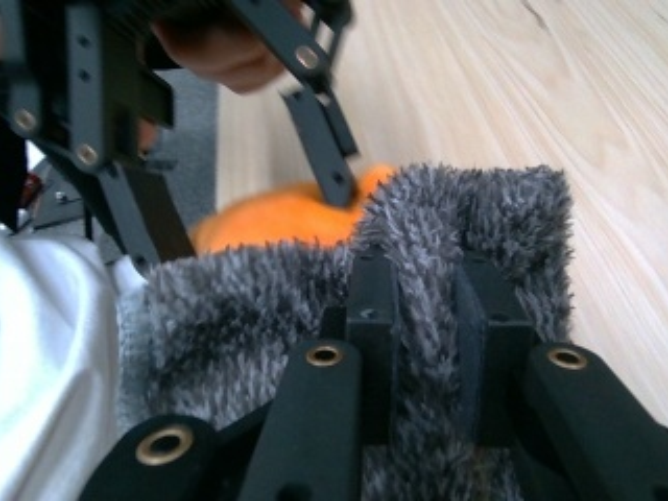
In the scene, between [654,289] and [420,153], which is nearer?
[654,289]

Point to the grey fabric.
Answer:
(495, 209)

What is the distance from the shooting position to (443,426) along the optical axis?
0.086 m

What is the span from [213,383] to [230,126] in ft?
0.924

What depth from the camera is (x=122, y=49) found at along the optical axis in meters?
0.150

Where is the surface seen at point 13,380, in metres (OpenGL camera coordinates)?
(-0.184, -0.075, -0.276)

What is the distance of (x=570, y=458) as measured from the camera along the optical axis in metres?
0.051

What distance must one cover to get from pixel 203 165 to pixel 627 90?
122.7 cm

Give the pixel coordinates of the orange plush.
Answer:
[276, 213]

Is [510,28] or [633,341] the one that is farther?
[510,28]

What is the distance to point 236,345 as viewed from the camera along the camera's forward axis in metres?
0.100

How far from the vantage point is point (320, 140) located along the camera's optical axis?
13.4cm

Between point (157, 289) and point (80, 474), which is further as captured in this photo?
point (80, 474)

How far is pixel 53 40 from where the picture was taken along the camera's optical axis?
0.492 ft

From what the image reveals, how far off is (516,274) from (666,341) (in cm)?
15.2

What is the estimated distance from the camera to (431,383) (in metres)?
0.086

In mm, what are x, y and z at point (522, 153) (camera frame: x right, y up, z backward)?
(118, 61, -274)

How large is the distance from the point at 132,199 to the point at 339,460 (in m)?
0.115

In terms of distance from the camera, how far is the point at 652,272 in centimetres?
21.4
